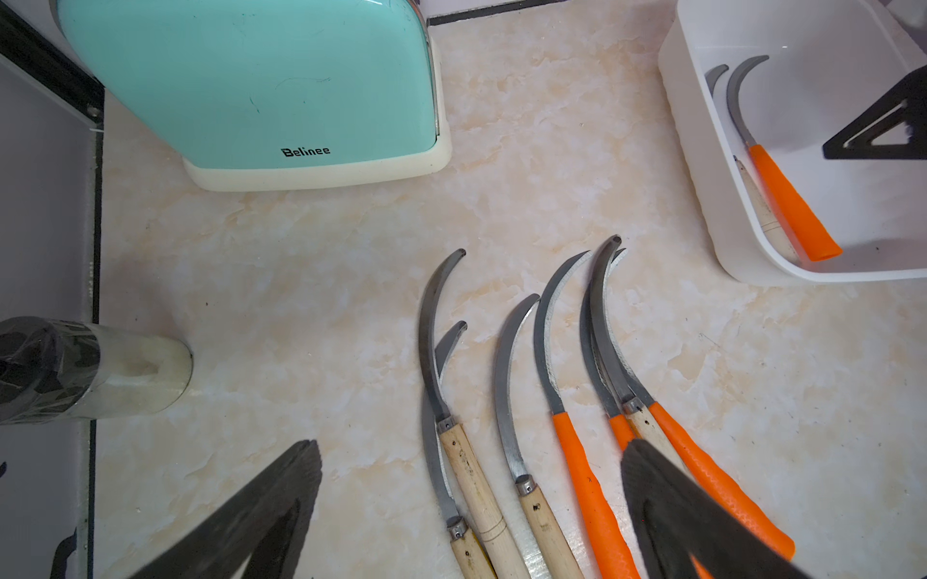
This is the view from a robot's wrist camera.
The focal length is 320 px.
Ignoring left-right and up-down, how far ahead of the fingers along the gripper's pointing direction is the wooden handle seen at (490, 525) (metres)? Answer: approximately 0.085 m
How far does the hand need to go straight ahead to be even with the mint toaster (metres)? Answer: approximately 0.223 m
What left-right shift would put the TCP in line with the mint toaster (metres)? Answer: left by 0.137 m
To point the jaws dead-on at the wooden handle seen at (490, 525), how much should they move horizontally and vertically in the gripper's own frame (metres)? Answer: right by 0.019 m and down by 0.195 m
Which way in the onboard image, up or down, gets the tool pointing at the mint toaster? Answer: up
